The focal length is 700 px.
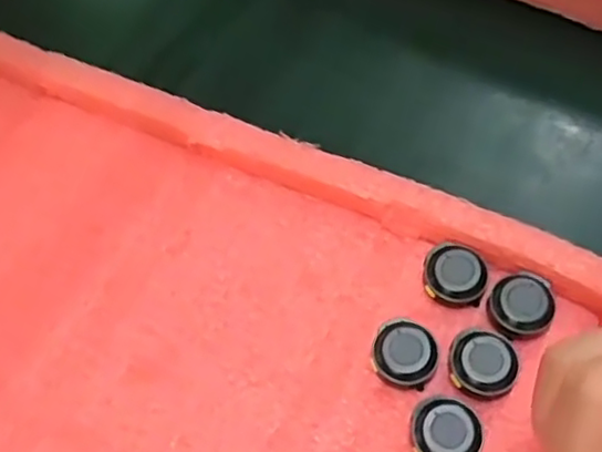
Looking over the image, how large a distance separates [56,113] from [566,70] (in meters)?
0.305

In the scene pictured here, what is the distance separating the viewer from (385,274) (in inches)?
13.53

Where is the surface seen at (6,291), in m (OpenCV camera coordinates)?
(-0.147, 0.033, 0.346)

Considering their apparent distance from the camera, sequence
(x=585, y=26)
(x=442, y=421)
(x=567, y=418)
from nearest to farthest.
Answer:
(x=567, y=418) → (x=442, y=421) → (x=585, y=26)

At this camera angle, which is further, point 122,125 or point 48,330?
point 122,125

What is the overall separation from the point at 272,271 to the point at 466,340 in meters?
0.098

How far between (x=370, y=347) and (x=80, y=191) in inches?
6.92

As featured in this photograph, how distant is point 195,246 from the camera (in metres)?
0.356

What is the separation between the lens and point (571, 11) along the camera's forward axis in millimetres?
427

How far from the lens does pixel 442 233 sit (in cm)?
34.1

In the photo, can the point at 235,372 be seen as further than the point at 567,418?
Yes

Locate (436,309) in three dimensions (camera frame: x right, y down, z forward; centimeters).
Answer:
(6.4, 4.0, 33.2)

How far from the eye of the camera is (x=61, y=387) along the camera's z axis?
322 mm

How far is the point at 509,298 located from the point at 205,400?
147 millimetres

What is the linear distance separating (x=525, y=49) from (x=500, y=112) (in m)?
0.045

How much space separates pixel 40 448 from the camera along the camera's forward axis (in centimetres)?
30.9

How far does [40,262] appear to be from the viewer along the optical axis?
0.354 m

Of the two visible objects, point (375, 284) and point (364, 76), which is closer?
point (375, 284)

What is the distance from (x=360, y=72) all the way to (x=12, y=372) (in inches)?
10.54

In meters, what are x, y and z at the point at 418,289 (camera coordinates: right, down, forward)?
(0.057, 0.031, 0.337)

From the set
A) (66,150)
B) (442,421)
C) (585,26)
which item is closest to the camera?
(442,421)

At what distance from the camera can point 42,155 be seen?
387 mm

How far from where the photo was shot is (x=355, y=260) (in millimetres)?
348
